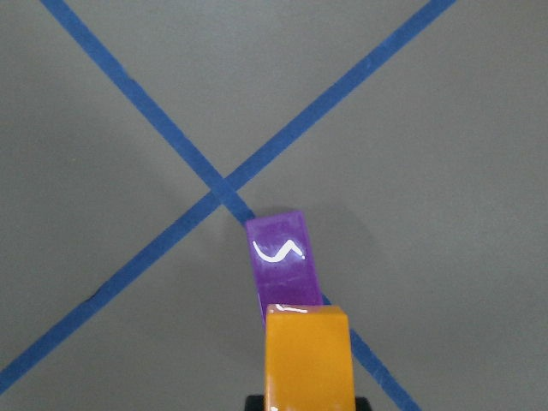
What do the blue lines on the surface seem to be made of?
They look like strips of coloured tape.
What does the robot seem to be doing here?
Handling or stacking coloured blocks
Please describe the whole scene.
A plain grey surface is crossed by two blue lines that form an X. A purple block with a white squiggly mark lies near the crossing, and an orange block is in front of it at the bottom of the view. Small dark parts, probably the gripper, show on either side of the orange block at the bottom edge.
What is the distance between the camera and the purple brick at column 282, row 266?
roughly 7.7 inches
